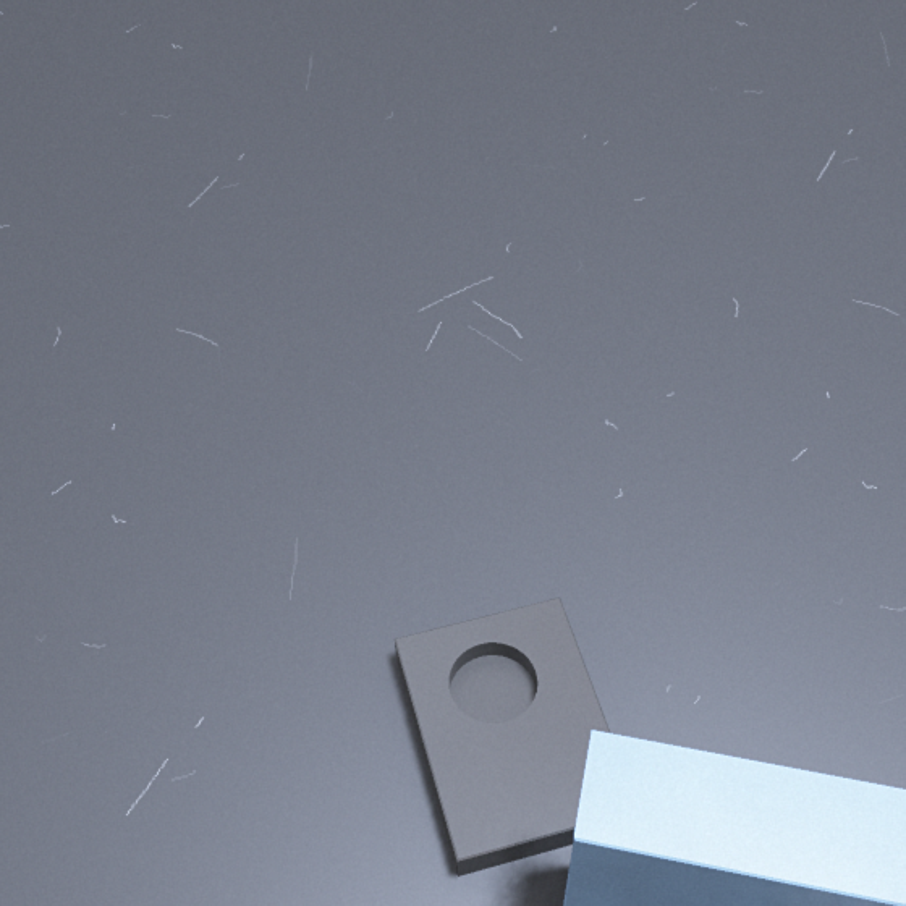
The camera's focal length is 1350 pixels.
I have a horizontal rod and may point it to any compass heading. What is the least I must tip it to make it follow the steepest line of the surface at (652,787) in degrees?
0
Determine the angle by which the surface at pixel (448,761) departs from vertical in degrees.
90
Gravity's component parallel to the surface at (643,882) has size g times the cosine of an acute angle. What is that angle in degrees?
0
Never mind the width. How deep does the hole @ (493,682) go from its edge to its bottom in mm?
8
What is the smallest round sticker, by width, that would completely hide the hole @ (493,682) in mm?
25
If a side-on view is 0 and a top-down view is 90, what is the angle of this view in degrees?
54
